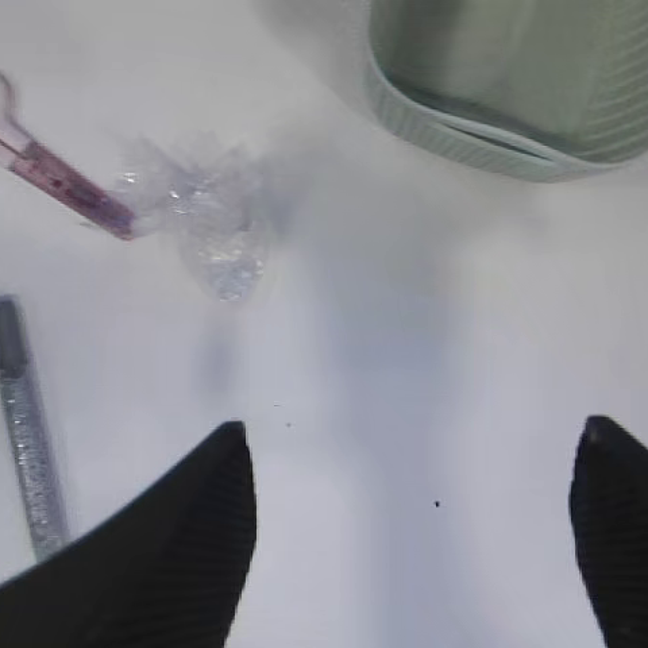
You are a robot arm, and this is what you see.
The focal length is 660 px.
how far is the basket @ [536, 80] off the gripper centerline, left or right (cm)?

7.9 to the right

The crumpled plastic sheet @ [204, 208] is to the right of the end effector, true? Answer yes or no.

no

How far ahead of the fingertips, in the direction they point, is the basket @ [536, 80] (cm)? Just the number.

30.4

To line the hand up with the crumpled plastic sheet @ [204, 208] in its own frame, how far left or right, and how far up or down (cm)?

10.6 to the left, 3.0 down

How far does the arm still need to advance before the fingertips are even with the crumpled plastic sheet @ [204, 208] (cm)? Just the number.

24.7

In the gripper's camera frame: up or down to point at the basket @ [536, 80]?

up

